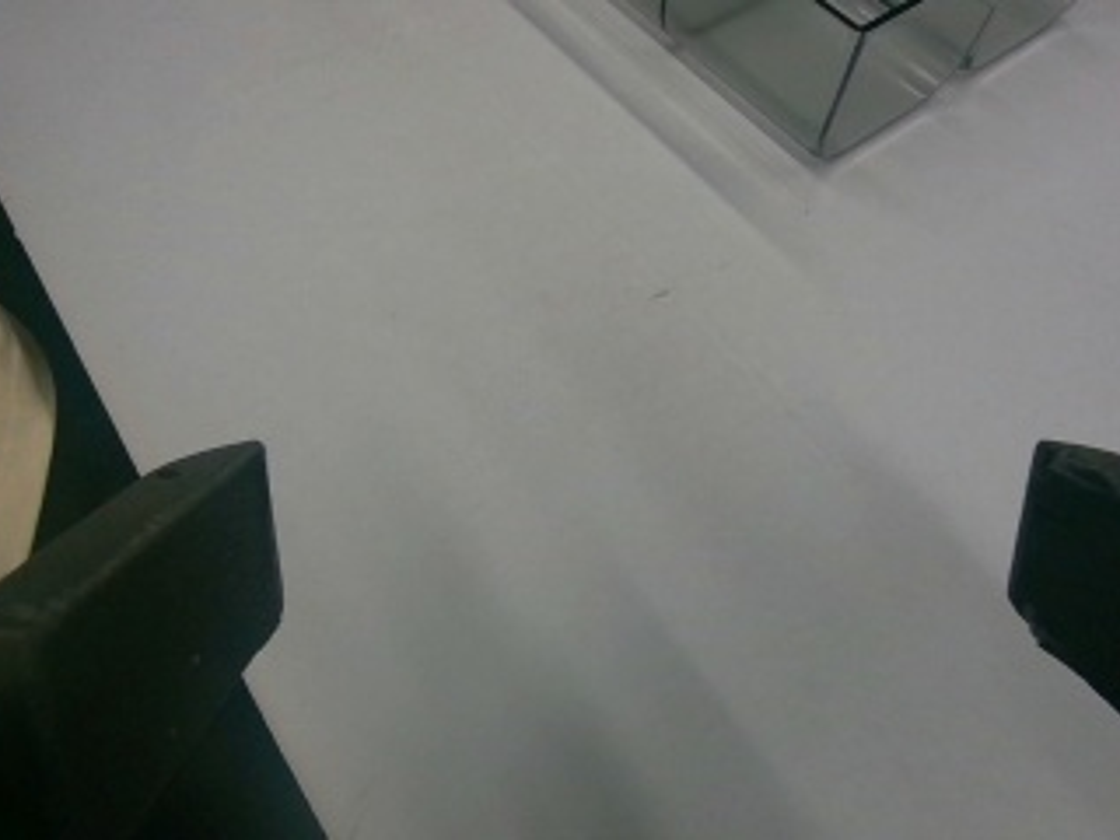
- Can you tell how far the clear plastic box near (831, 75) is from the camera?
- About 18.3 centimeters.
